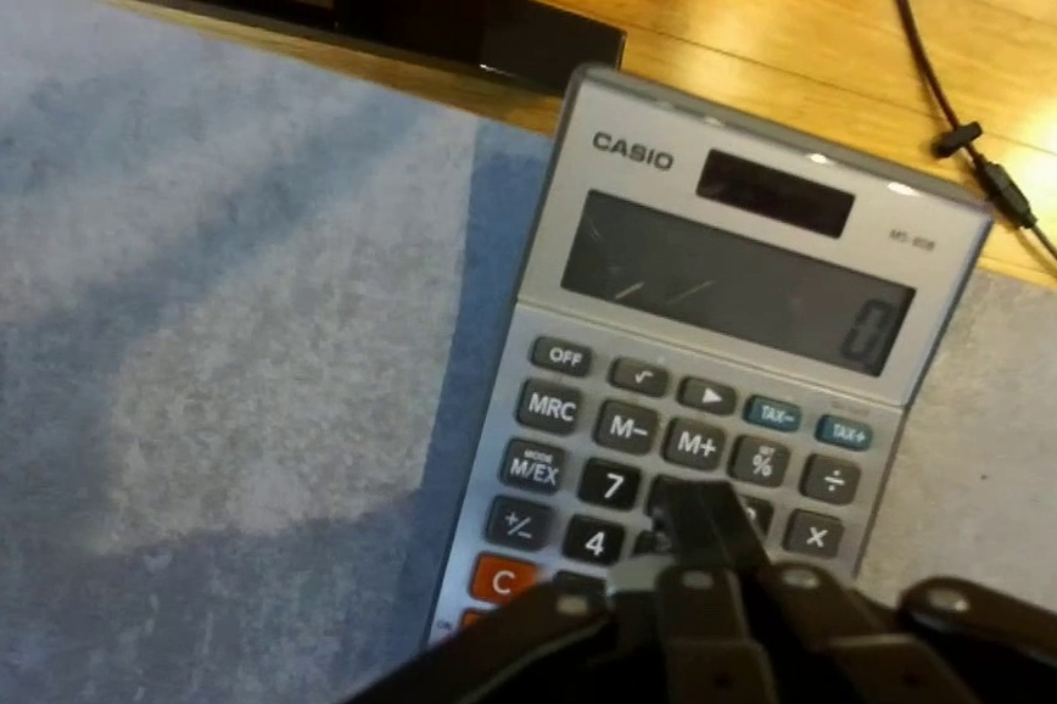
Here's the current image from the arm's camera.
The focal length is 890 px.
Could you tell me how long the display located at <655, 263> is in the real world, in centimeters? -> 8.2 centimeters end to end.
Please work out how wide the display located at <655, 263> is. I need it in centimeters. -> Somewhere near 2.2 centimeters.
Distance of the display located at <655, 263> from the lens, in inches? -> Around 8.1 inches.
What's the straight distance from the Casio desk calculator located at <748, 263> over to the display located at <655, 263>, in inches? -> Roughly 0.9 inches.
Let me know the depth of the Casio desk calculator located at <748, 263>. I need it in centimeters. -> Estimated at 20.7 centimeters.
